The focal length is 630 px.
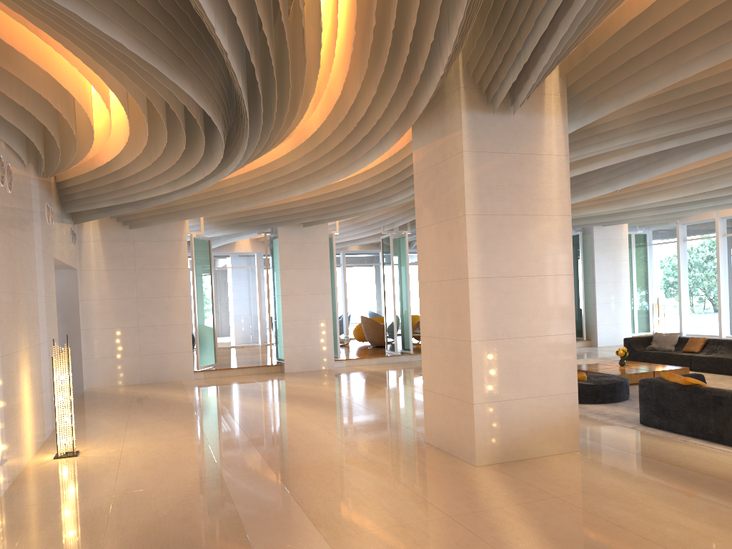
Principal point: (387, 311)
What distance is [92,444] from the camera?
8.16m

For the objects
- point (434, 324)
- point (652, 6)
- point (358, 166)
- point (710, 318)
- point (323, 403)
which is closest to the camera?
point (652, 6)

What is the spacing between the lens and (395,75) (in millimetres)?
5877

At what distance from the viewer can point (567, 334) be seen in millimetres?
6672

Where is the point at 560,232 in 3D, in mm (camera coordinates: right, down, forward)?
(1801, -821, 6633)

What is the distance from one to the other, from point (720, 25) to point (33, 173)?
8.37 metres

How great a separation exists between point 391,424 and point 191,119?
16.0 ft

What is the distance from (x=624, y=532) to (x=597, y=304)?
48.7 feet

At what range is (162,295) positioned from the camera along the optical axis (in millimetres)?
14564

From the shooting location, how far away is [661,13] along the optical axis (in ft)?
16.5

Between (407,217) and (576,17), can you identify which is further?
(407,217)

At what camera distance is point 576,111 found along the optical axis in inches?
273

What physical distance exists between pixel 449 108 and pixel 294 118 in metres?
1.91

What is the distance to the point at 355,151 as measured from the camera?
8.51m

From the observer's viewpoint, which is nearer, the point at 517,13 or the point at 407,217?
the point at 517,13

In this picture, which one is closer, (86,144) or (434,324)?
(434,324)

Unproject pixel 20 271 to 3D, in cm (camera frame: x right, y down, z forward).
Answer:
(-432, -46, 745)

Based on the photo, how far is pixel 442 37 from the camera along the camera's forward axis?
502cm

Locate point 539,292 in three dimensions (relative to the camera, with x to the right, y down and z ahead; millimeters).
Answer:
(1563, -197, 6547)

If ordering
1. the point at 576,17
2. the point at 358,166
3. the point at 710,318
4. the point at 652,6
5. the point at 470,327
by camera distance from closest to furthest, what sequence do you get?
1. the point at 576,17
2. the point at 652,6
3. the point at 470,327
4. the point at 358,166
5. the point at 710,318

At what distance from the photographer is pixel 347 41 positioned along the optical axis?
606 centimetres

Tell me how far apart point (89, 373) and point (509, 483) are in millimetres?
11348

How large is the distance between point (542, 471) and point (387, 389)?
19.5 ft
